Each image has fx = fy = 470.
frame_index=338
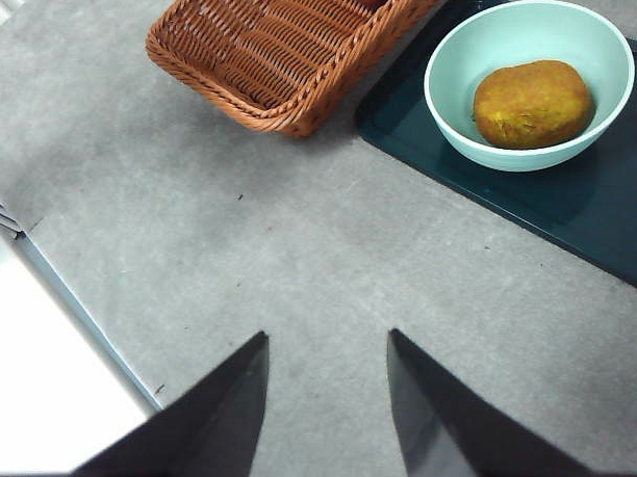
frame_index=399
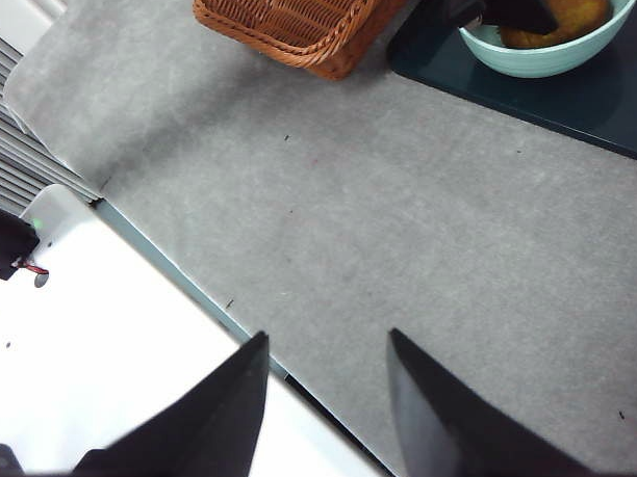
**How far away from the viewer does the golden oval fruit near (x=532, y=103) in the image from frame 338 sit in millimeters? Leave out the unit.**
289

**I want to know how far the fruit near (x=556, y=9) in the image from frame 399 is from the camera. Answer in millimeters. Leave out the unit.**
312

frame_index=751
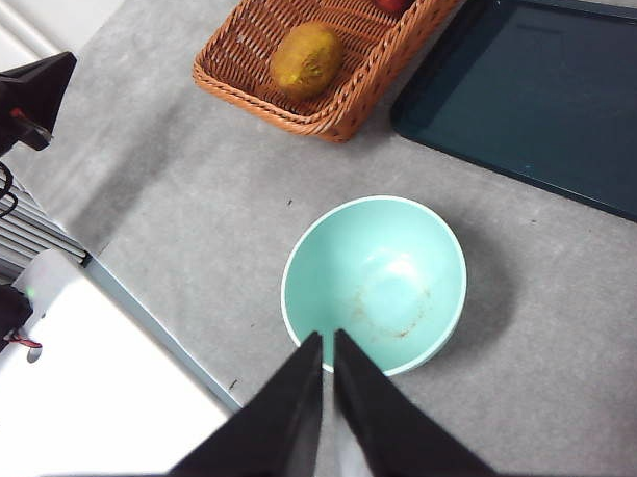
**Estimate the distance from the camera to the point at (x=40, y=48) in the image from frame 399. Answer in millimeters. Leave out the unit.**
670

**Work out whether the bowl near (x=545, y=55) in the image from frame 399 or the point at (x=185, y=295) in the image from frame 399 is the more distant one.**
point at (x=185, y=295) in the image from frame 399

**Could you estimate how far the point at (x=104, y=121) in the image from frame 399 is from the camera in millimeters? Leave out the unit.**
544

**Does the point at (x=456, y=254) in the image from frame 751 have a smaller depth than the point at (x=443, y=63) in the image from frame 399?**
Yes

